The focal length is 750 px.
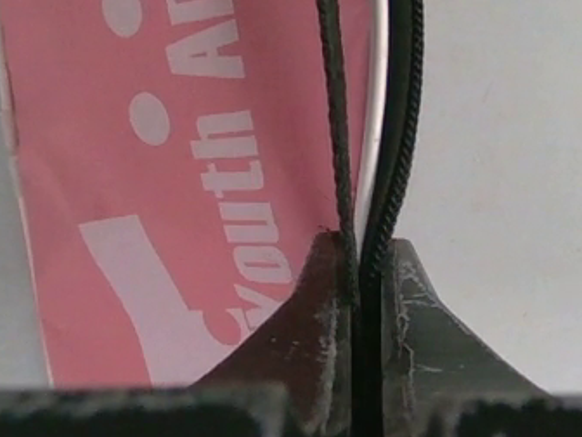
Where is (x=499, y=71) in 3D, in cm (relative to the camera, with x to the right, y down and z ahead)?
(6.8, -4.7, 23.2)

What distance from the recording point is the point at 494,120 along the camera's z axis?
0.237 m

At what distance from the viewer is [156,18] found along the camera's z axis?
191mm

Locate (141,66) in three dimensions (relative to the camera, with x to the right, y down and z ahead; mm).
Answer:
(-39, -40, 200)

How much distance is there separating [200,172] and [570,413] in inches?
6.63

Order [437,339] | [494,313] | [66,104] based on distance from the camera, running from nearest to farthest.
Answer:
[437,339] → [66,104] → [494,313]

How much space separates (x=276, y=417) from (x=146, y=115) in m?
0.174

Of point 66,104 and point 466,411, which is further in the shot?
point 66,104

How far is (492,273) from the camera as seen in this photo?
25.5cm

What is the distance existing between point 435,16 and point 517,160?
56mm

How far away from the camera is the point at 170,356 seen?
23.4cm

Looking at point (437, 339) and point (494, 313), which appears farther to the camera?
point (494, 313)

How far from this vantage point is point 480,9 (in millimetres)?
226

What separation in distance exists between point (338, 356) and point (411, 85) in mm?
54

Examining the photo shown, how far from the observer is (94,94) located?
215mm

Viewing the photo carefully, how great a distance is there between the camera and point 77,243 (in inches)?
9.39

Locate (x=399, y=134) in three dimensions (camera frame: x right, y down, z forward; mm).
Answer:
(18, -14, 122)

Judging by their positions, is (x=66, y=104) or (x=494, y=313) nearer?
(x=66, y=104)

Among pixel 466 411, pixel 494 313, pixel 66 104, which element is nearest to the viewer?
pixel 466 411

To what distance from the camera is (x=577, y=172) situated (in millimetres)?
244

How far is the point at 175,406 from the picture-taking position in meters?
0.035

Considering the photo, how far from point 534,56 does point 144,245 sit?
134 millimetres
